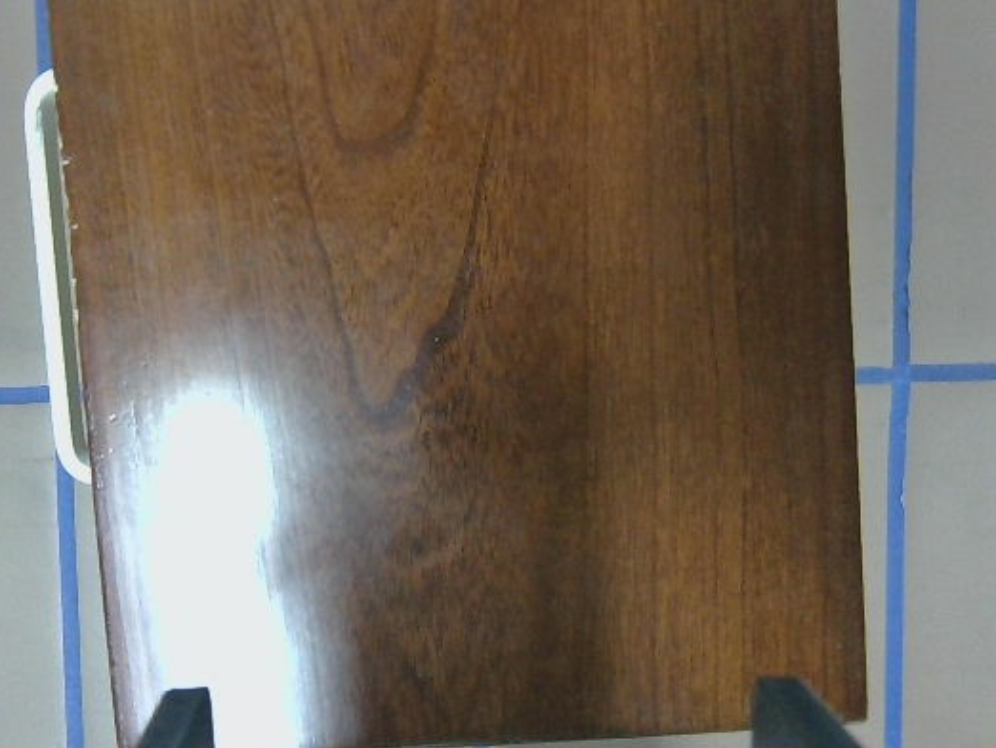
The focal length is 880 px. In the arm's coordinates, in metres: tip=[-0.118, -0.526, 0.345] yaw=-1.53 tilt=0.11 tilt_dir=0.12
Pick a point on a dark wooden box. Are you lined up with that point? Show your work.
Dark wooden box: pixel (460, 344)
Going straight down, the gripper lands at: (451, 549)
Offset right in the image ≈ 0.004 m
Offset up in the image ≈ 0.070 m
Image right, in the arm's axes = (cos(yaw), sin(yaw)) = (cos(-1.53), sin(-1.53)) = (0.041, -0.999)
Image up, in the arm's axes = (-sin(yaw), cos(yaw)) = (0.999, 0.041)
Move = offset right × image right + offset up × image up = 0.004 × (0.041, -0.999) + 0.070 × (0.999, 0.041) = (0.070, -0.001) m
Target = tip + move = (-0.118, -0.526) + (0.070, -0.001) = (-0.048, -0.527) m
Length of the move = √(0.070² + (-0.001)²) = 0.070 m
Lined up (within 0.02 m)? 0.070 ≥ 0.02, so no
